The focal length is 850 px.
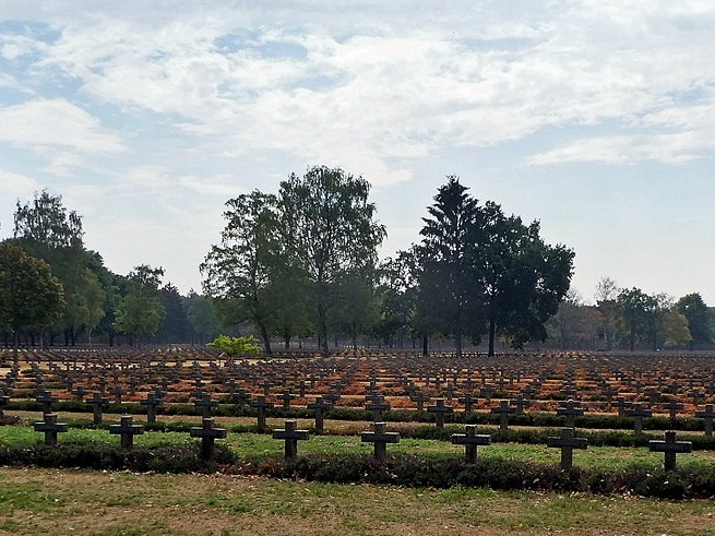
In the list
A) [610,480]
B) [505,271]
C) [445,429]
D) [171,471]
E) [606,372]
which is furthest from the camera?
[505,271]

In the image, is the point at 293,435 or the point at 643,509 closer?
the point at 643,509

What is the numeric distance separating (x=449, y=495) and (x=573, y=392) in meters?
16.7

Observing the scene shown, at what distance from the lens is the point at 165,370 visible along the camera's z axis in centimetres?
3726

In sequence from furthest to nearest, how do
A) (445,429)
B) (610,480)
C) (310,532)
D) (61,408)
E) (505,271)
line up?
(505,271) → (61,408) → (445,429) → (610,480) → (310,532)

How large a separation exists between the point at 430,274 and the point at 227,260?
17596 millimetres

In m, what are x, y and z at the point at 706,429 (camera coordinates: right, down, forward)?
(6.87, 3.19, 16.00)

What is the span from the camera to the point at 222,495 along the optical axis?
10680 millimetres

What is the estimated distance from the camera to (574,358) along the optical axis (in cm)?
6218

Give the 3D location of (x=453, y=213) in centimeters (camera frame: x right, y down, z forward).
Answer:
(895, -505, 7842)

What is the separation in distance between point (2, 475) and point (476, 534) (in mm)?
7204

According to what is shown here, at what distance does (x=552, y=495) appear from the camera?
1035 cm

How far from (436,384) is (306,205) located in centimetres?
4295

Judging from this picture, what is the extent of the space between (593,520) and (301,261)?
205ft

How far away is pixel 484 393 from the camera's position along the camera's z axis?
2690cm

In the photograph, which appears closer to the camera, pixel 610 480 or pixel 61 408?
pixel 610 480

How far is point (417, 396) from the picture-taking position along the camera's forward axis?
23.6 meters

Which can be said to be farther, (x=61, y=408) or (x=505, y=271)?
(x=505, y=271)

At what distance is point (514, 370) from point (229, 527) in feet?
109

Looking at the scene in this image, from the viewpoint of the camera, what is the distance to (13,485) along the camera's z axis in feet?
37.9

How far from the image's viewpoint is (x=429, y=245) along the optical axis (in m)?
78.3

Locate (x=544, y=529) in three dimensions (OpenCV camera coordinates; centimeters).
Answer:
(192, 271, 858)

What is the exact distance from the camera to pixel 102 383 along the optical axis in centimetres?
2925
